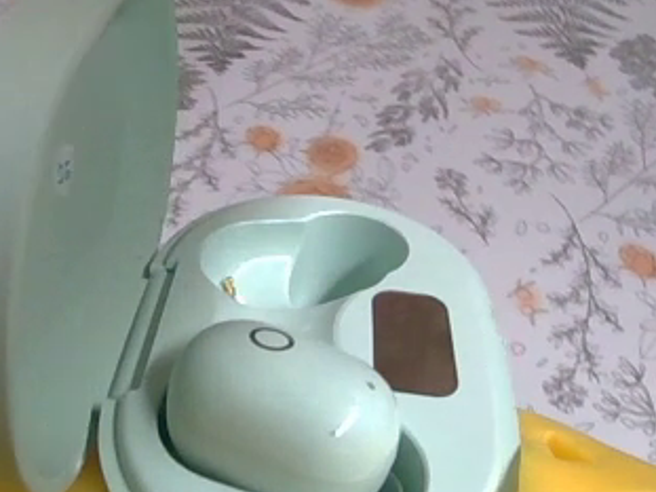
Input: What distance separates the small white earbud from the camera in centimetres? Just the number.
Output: 6.8
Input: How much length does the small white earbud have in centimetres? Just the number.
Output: 2.1
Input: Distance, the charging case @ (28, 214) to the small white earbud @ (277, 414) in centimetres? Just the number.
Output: 2.8
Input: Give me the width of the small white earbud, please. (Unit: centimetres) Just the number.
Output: 1.4
